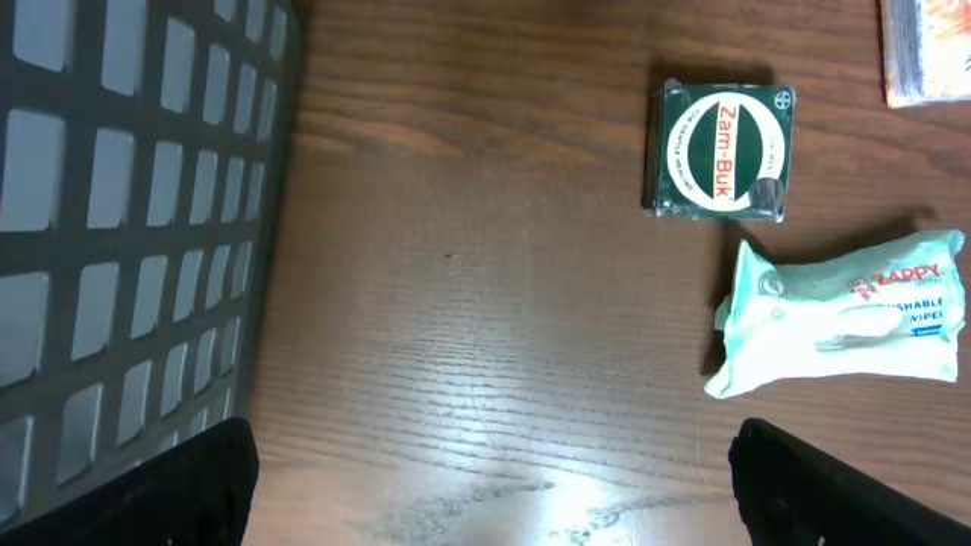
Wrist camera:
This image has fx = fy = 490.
Question: Determine if the end effector, advanced 2 in along its pointing direction, would still be short of the wipes pack.
Answer: yes

Question: Determine if the end effector, advanced 4.5 in along its pointing direction, would still be short of the green Zam-Buk tin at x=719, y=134.
Answer: yes

Question: How much up-down offset separates the green Zam-Buk tin from the TCP's approach line in the tool frame, in inches? Roughly is fine.
Answer: up: 1 in

Question: Quick one: is the wipes pack leftward of the tool tip?
Answer: no

Question: Lateral shift needed to align the end effector with the green Zam-Buk tin, in inches? Roughly is fine.
Answer: right: 4 in

